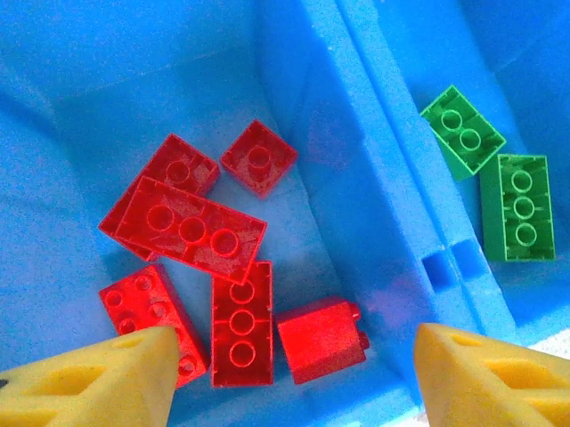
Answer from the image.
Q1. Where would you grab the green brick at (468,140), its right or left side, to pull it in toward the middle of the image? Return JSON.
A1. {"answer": "left"}

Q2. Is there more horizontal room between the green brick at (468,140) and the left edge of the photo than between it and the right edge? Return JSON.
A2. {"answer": "yes"}

